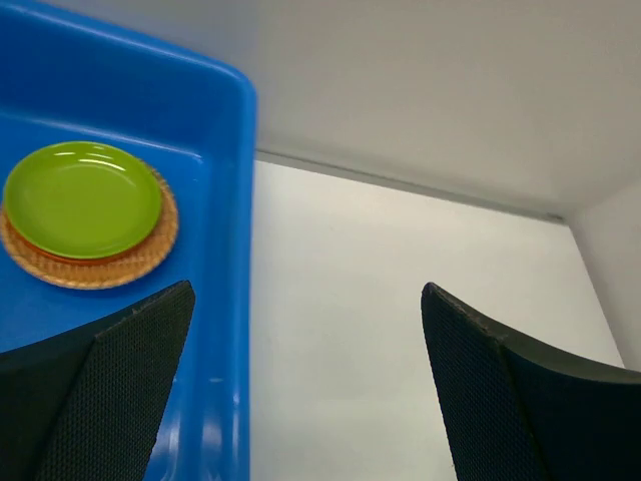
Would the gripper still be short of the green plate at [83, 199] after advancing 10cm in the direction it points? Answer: Yes.
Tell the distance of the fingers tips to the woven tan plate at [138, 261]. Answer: Around 34.9cm to the woven tan plate at [138, 261].
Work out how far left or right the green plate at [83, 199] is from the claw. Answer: Close to 26.2cm to the left.
